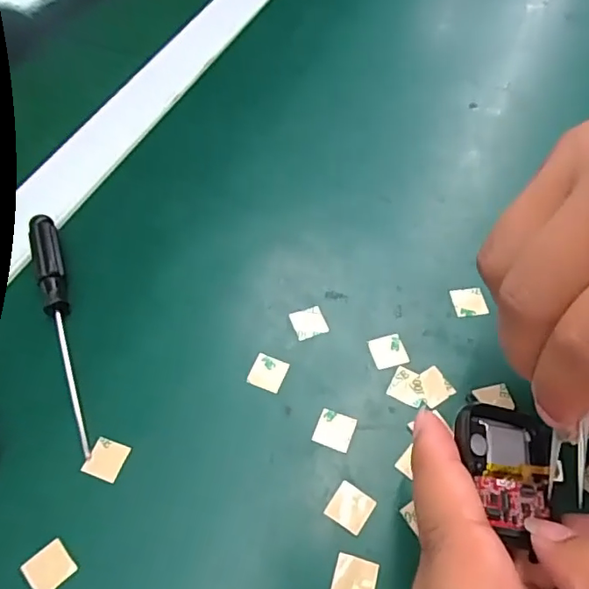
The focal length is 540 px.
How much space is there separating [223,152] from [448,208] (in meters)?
0.139

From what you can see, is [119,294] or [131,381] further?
[119,294]

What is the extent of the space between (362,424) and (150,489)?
9.1 cm

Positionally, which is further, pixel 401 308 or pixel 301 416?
pixel 401 308

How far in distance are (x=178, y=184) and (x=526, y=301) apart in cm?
21.8

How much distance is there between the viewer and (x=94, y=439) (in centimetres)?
22.8

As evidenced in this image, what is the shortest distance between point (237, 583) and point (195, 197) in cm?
20.2

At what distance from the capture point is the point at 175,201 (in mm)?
308

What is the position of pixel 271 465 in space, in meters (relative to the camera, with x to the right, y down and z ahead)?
(-0.010, 0.070, 0.221)

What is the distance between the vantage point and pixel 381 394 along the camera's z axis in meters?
0.237

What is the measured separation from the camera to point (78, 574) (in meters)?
0.200

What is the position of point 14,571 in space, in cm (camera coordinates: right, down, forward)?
(-10.3, 10.2, 19.9)

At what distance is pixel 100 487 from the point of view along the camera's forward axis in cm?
21.7

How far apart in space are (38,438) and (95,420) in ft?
0.077

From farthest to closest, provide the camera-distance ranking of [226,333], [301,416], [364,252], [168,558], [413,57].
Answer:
[413,57]
[364,252]
[226,333]
[301,416]
[168,558]

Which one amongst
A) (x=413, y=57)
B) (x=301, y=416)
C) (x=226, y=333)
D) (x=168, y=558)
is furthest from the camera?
(x=413, y=57)

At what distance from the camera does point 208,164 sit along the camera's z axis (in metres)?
0.326

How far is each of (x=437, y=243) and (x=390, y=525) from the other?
0.145 metres

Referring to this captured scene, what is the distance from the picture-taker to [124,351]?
254mm

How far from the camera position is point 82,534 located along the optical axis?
20.7cm

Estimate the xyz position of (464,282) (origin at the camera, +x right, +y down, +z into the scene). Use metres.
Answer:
(0.085, -0.006, 0.268)

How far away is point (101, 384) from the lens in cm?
24.3

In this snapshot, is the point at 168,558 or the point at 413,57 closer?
the point at 168,558
